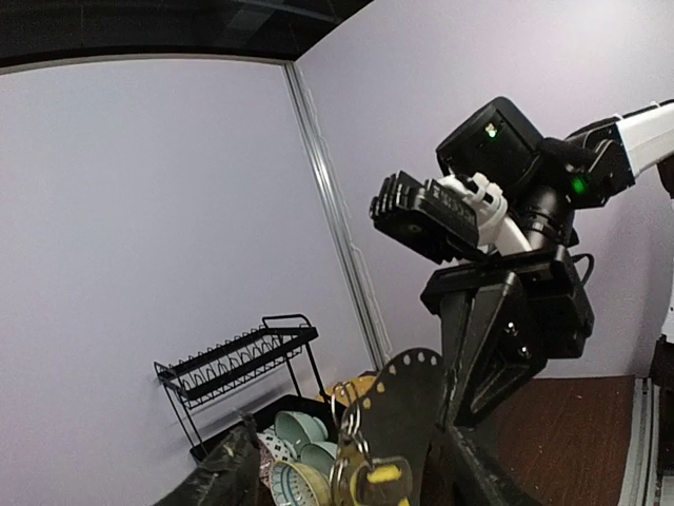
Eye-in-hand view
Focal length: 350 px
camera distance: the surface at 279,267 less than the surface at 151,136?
no
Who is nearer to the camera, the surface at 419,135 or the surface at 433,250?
the surface at 433,250
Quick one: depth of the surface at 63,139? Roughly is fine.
52 cm
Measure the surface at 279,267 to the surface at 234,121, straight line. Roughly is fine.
38 cm
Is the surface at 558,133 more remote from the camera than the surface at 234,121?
no
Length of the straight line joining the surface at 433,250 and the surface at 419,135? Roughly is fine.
64 cm
